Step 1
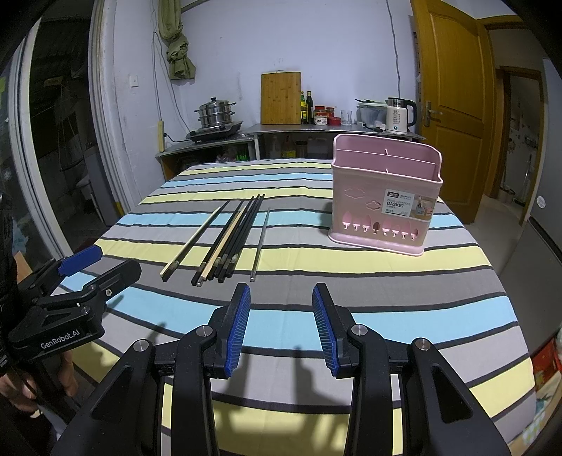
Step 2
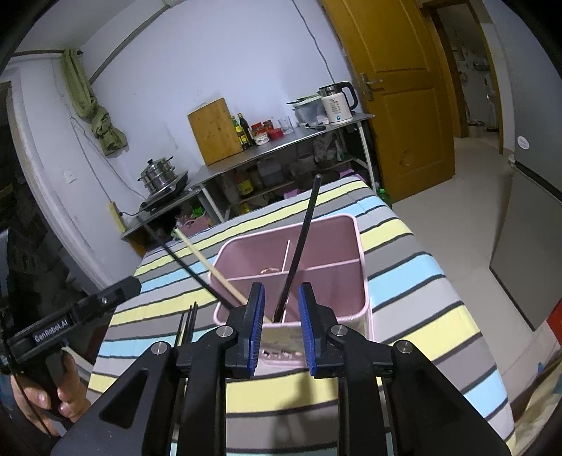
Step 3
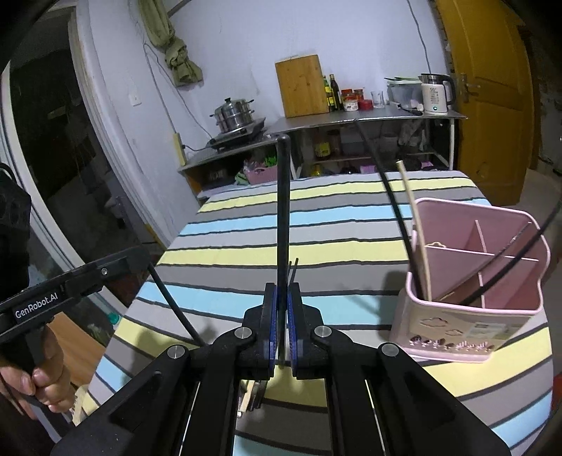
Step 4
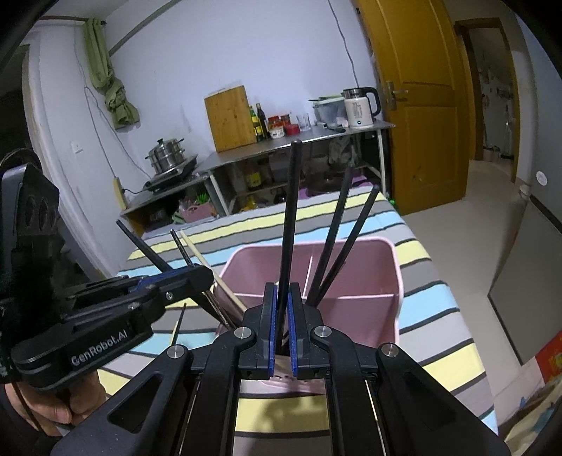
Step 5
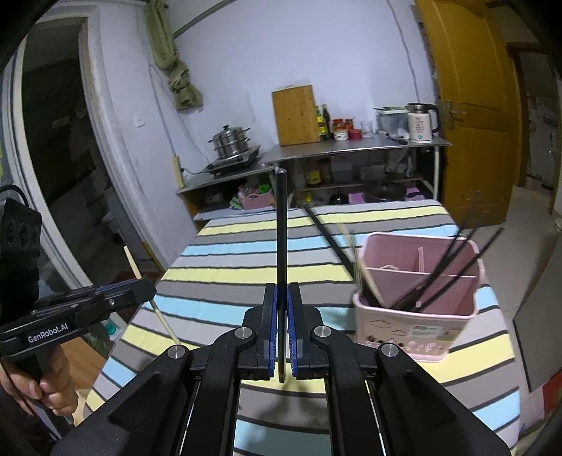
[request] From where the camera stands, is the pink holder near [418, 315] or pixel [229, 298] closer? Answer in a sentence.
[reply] Weighing the pink holder near [418, 315] against pixel [229, 298] for camera distance, the nearer is the pink holder near [418, 315].
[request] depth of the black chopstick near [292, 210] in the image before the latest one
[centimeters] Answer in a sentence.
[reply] The distance between the camera and the black chopstick near [292, 210] in the image before the latest one comes out to 9.2 centimetres.
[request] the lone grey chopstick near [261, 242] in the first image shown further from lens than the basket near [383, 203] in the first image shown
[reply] yes
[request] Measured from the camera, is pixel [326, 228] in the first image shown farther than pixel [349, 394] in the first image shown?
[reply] yes
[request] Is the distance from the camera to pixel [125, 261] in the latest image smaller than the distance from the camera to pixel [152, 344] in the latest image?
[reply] no
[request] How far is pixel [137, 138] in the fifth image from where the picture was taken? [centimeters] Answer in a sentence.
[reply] From where the picture was taken, pixel [137, 138] in the fifth image is about 105.1 centimetres away.
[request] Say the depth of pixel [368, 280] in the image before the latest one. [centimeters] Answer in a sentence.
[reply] The z-distance from the camera to pixel [368, 280] in the image before the latest one is 18.9 centimetres.
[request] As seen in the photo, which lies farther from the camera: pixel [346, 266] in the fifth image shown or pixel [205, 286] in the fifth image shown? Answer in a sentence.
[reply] Checking pixel [346, 266] in the fifth image shown against pixel [205, 286] in the fifth image shown, the farther from the camera turns out to be pixel [205, 286] in the fifth image shown.
